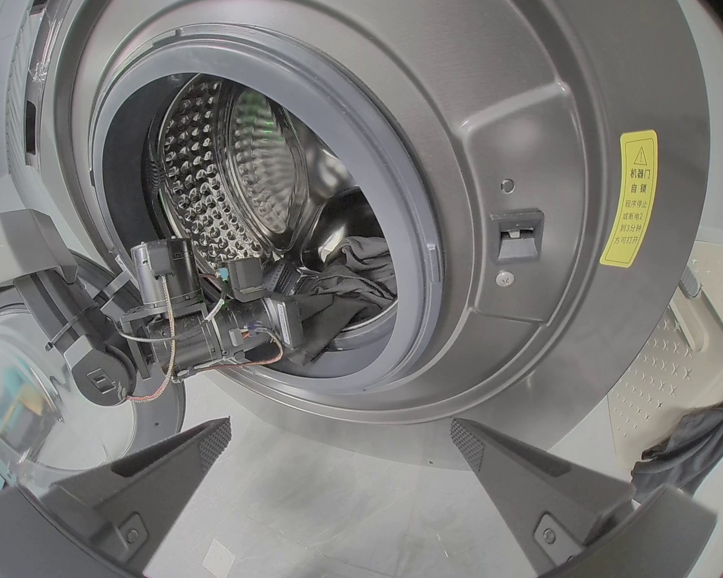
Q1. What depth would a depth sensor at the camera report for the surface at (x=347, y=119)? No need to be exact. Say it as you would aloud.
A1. seventy-four millimetres

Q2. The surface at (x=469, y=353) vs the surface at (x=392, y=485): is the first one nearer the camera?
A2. yes

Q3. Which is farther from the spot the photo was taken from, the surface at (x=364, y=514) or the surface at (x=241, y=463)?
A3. the surface at (x=241, y=463)

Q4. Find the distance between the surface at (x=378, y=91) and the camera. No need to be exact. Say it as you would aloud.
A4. sixty-nine millimetres

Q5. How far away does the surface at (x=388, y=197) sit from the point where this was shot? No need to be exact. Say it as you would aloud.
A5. ninety millimetres

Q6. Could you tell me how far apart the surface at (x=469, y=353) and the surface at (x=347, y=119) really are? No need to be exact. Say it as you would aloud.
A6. one hundred forty-four millimetres

